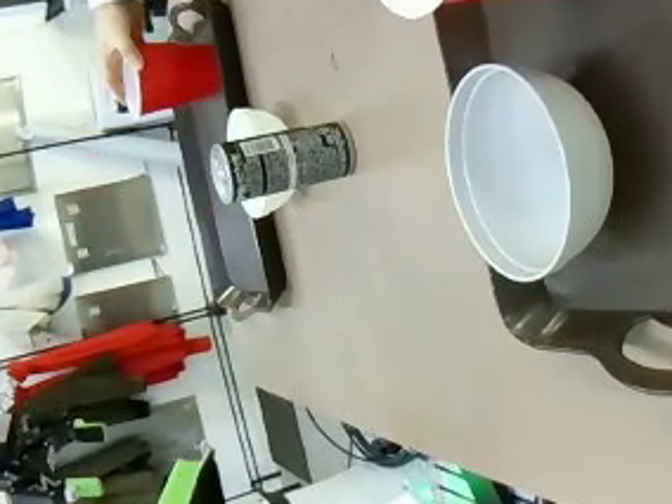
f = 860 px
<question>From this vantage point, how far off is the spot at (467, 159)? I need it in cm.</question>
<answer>It's roughly 47.8 cm from the lens.</answer>
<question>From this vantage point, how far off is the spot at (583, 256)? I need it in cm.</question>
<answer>It's roughly 47.0 cm from the lens.</answer>
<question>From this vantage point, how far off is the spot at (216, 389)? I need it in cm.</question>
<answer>It's roughly 493.3 cm from the lens.</answer>
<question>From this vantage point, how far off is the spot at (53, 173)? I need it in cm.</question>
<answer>It's roughly 468.1 cm from the lens.</answer>
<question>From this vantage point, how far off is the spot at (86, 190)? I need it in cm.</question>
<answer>It's roughly 472.7 cm from the lens.</answer>
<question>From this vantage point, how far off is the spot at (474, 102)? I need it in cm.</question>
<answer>It's roughly 46.0 cm from the lens.</answer>
